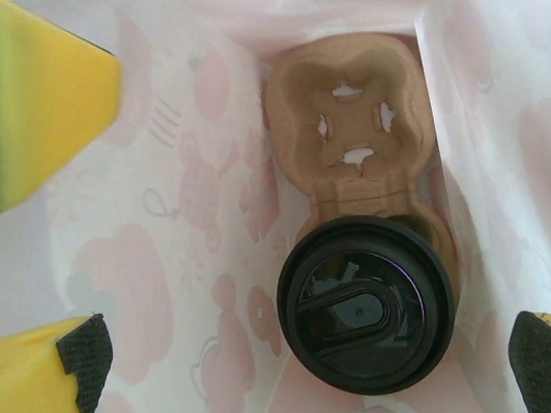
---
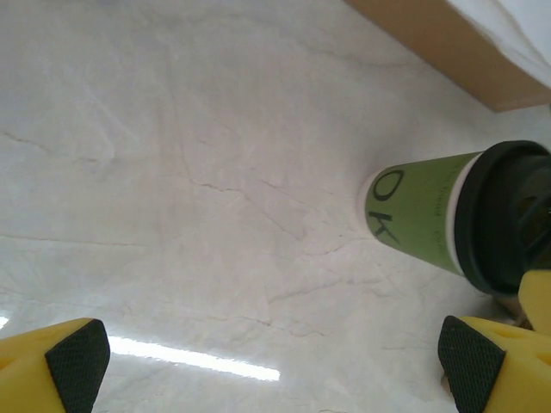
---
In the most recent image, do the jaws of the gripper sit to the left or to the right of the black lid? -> left
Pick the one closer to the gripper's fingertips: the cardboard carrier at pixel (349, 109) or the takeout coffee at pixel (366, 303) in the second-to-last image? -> takeout coffee
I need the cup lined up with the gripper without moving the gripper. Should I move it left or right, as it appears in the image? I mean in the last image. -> left
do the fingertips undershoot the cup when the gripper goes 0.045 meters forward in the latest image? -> yes
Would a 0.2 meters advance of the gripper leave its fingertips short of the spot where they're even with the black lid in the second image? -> no
